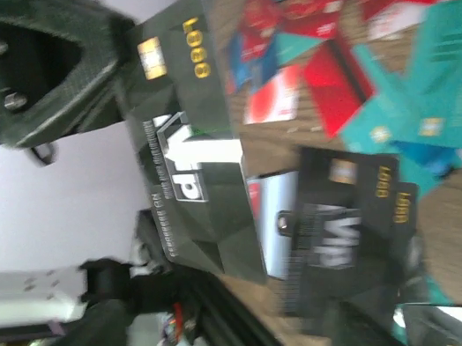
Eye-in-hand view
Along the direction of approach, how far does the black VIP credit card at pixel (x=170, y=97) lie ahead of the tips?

0.041 meters

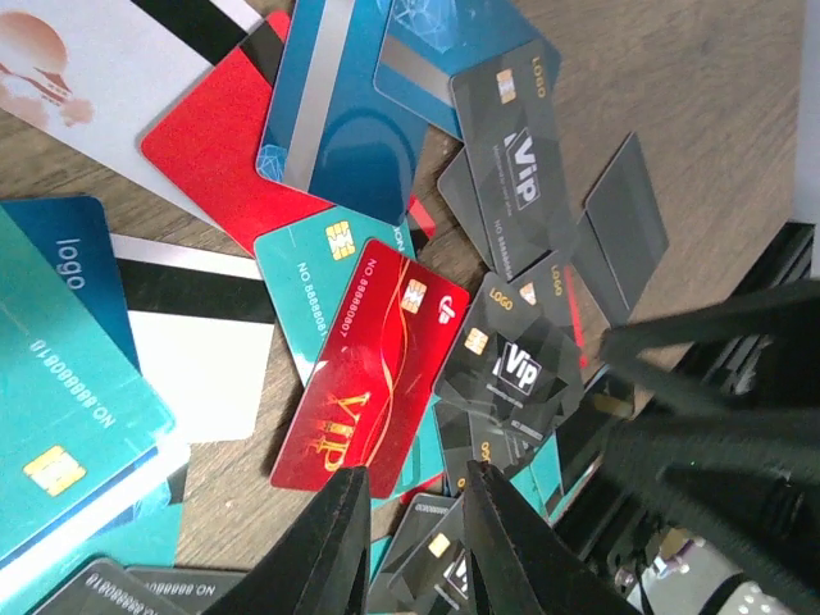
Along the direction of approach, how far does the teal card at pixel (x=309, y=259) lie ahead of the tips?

0.073 meters

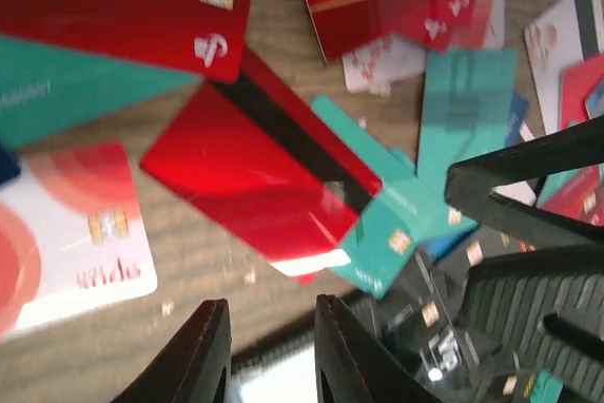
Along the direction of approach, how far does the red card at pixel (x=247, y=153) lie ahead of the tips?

0.064 meters

